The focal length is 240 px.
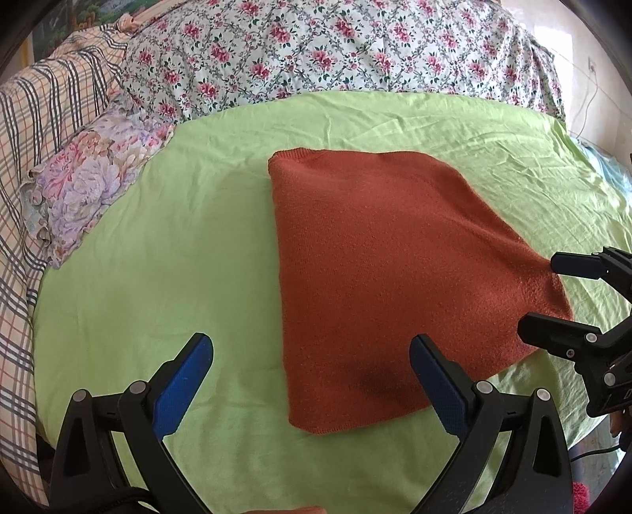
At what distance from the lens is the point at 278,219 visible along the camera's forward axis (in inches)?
8.25

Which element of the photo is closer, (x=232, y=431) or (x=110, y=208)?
(x=232, y=431)

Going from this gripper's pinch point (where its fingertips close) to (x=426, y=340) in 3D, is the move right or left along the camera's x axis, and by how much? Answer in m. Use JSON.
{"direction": "right", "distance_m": 0.055}

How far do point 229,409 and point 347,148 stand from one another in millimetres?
399

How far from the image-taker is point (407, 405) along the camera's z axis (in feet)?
0.404

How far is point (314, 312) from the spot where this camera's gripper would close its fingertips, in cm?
2.4

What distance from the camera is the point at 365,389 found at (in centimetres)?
12.8

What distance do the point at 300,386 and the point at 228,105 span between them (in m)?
0.632

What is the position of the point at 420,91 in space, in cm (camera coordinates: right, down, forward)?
(27.9, -44.4, 46.0)

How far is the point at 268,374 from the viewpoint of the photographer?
16.7cm

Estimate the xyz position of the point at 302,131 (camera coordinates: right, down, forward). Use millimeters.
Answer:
(-17, -255, 414)

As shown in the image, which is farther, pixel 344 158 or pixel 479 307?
pixel 344 158

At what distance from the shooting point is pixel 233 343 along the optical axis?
0.187m

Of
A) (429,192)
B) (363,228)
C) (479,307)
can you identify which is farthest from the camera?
(429,192)

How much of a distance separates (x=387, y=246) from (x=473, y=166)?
0.290 metres

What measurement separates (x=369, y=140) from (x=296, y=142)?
0.131 meters

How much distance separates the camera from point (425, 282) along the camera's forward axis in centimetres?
16.0

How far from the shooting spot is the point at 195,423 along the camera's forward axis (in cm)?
14.3

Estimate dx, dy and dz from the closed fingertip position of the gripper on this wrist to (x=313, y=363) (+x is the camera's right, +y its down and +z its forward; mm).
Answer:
(1, 25, 8)

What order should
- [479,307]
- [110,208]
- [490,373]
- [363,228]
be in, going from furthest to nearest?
[110,208] → [363,228] → [479,307] → [490,373]

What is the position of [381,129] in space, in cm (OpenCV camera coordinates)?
(13.4, -25.9, 40.1)

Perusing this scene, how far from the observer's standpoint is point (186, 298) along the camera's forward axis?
0.734ft

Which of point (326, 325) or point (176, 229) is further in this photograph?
point (176, 229)

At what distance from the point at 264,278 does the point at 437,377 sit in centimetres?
17.7

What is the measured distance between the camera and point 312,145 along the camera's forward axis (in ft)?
1.284

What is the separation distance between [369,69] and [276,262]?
0.539 meters

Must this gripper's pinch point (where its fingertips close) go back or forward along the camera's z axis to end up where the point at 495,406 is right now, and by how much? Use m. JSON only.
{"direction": "back", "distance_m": 0.080}
